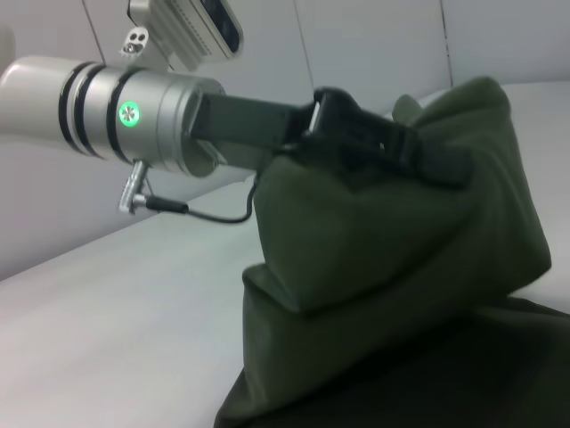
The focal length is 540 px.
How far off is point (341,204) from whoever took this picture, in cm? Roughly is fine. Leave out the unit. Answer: 28
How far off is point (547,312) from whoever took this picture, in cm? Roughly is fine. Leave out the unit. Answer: 40
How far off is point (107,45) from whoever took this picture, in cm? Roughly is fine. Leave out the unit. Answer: 83
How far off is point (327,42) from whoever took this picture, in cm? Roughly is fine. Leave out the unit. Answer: 107
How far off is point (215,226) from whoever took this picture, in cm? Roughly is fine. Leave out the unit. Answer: 80
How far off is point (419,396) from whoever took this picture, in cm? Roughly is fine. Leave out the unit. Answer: 36
